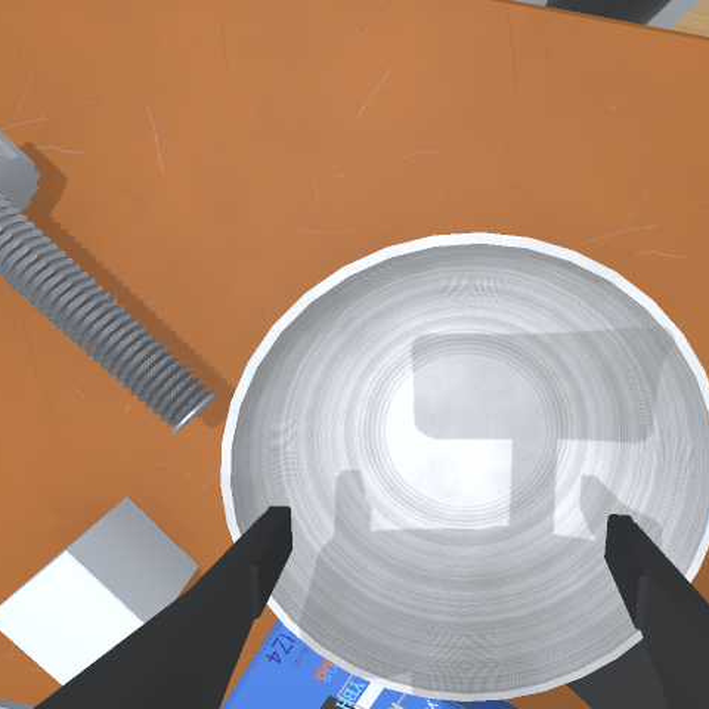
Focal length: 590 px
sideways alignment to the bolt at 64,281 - left 12.6 cm
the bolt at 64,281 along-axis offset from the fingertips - 5.2 cm
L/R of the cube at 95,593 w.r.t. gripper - left
